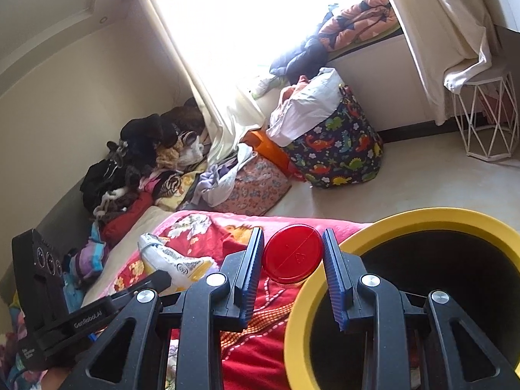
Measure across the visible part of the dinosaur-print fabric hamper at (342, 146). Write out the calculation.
Physical size ≈ 49.3 cm
Opposite edges: (310, 182), (367, 121)
Size in the image = √((367 - 310)² + (182 - 121)²) = 83 px
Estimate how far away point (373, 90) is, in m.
1.283
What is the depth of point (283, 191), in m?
1.655
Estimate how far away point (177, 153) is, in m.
1.682
